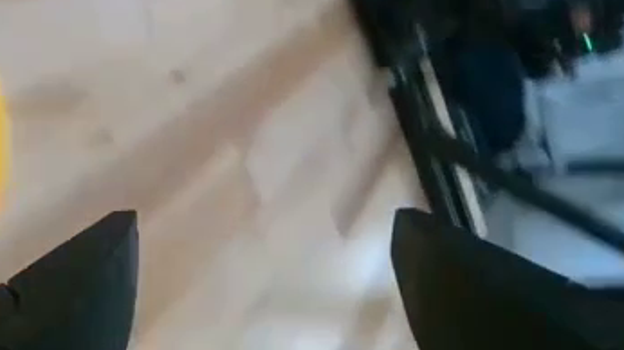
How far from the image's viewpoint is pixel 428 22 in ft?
1.971

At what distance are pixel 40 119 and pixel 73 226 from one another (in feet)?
0.164

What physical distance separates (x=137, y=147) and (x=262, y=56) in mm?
156

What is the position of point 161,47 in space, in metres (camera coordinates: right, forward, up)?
(-0.087, 0.325, 0.073)

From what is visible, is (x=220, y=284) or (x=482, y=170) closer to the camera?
(x=220, y=284)

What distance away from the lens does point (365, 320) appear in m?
0.499

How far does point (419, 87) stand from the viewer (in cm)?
65.7

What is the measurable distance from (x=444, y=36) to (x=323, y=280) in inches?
11.63

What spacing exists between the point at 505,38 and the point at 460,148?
0.135m

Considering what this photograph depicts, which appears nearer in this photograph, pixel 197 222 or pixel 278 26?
pixel 197 222

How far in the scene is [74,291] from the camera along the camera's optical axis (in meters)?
0.070

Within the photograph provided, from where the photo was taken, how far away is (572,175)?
2.229 m

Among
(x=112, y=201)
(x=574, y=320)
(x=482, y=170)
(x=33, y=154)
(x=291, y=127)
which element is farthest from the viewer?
(x=482, y=170)

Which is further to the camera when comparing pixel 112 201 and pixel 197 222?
pixel 197 222

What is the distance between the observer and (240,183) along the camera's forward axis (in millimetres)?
373

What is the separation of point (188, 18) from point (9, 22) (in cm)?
13.1

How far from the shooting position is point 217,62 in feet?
1.216

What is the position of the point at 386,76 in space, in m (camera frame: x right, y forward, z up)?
(0.076, 0.630, 0.104)

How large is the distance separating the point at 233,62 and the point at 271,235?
119 millimetres

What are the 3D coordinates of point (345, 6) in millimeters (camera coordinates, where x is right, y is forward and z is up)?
(31, 573, 165)

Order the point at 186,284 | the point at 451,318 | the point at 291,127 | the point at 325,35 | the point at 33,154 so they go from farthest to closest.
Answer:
the point at 325,35 > the point at 291,127 > the point at 186,284 > the point at 33,154 > the point at 451,318

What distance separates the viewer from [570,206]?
647mm

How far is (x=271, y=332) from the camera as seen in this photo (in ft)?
1.239
